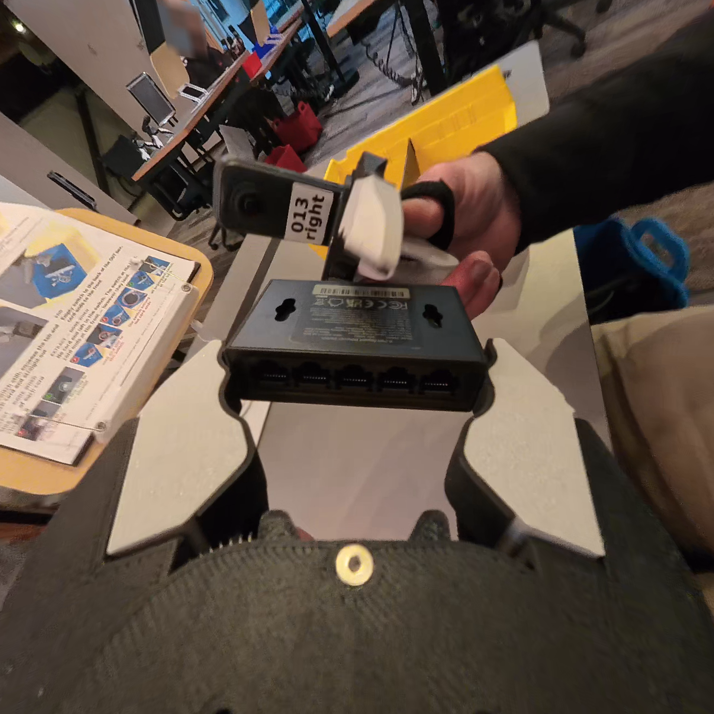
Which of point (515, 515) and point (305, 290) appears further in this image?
point (305, 290)

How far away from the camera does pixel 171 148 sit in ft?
6.734

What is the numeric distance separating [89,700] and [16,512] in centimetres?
214.5

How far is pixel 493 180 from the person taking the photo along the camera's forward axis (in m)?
0.183

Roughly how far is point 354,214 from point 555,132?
172 mm

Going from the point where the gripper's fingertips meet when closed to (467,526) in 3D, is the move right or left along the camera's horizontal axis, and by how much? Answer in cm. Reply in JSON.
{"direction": "right", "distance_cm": 2.6}

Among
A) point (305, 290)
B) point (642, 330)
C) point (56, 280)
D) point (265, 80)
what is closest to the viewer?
point (305, 290)

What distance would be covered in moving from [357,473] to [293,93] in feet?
14.314

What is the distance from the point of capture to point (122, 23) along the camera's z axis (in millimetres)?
4807

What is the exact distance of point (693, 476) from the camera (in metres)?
0.230

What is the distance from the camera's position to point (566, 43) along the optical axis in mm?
1691

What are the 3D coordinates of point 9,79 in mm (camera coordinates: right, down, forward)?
(-5418, -4322, 4670)

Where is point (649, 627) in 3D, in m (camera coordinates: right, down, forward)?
(0.044, 0.041, 0.045)

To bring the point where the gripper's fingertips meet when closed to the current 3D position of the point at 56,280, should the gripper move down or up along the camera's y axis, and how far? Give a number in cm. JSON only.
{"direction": "up", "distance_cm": 8.6}

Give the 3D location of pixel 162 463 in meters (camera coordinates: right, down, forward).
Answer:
(-0.045, 0.025, 0.070)

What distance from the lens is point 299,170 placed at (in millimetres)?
2769

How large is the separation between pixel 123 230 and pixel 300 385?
1.608ft

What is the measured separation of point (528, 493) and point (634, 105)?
270 millimetres

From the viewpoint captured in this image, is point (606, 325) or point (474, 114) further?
point (474, 114)

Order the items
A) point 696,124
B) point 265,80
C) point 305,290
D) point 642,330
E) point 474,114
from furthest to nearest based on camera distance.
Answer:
1. point 265,80
2. point 474,114
3. point 642,330
4. point 696,124
5. point 305,290

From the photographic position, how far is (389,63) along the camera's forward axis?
3.087 meters

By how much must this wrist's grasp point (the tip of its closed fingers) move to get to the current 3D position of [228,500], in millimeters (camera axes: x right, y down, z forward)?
(-28, 41, -78)

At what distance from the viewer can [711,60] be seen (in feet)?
0.599

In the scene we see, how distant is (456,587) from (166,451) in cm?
6.8

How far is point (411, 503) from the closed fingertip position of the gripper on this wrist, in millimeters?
221

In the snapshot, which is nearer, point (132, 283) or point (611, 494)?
point (611, 494)

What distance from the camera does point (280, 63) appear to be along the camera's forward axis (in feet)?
9.560
